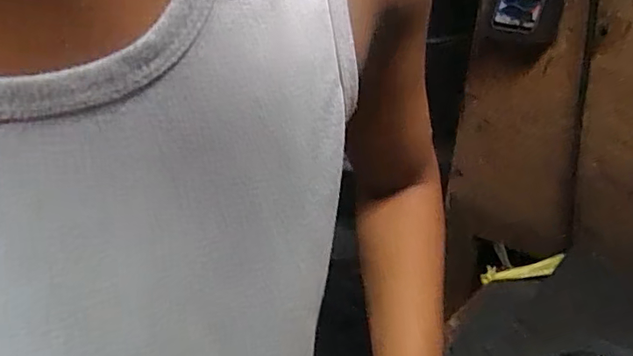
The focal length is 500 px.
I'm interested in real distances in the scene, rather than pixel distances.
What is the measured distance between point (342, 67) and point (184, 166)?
0.090 meters

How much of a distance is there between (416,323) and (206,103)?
10.90 inches

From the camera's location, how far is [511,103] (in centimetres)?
93.9

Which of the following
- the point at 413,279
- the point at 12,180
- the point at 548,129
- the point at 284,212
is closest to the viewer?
the point at 12,180

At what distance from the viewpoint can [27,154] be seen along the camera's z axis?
0.176 metres

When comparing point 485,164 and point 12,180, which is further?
point 485,164

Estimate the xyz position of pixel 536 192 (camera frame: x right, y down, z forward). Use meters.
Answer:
(0.418, 0.027, 0.910)

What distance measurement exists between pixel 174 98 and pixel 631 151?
876 millimetres

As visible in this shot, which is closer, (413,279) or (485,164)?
(413,279)

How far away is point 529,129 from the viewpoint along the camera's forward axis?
911 mm

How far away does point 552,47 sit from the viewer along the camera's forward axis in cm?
85.3

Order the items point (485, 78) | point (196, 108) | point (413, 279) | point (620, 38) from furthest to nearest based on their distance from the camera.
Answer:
1. point (485, 78)
2. point (620, 38)
3. point (413, 279)
4. point (196, 108)

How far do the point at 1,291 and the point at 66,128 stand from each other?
59 mm

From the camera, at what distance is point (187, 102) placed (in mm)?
195

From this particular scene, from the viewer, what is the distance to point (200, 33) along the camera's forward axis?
0.619 feet

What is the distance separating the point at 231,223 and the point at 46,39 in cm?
9.3

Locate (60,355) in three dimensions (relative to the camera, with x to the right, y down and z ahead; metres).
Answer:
(-0.092, 0.065, 0.197)

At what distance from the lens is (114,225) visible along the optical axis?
195mm

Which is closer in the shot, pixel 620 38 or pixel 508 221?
pixel 620 38

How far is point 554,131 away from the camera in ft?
2.840

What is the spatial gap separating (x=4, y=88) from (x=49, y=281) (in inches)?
2.64

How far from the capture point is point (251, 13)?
198 millimetres

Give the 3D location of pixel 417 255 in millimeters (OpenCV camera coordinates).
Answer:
(88, 67, 426)
